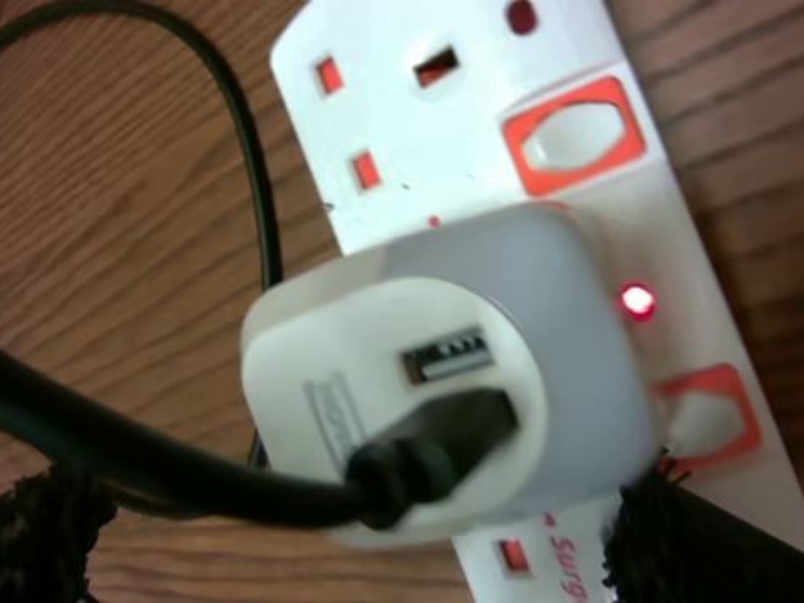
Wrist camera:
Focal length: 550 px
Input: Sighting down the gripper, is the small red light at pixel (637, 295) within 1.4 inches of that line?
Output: Nope
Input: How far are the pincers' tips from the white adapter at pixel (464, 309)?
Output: My estimate: 4.2 centimeters.
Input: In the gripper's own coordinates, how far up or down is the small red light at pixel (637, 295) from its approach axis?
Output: The gripper should go 3.2 centimeters up.
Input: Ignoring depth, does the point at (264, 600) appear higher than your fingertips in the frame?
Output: Nope.
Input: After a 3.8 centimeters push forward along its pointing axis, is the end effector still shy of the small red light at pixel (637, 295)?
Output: Nope
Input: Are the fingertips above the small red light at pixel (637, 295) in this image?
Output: Nope.
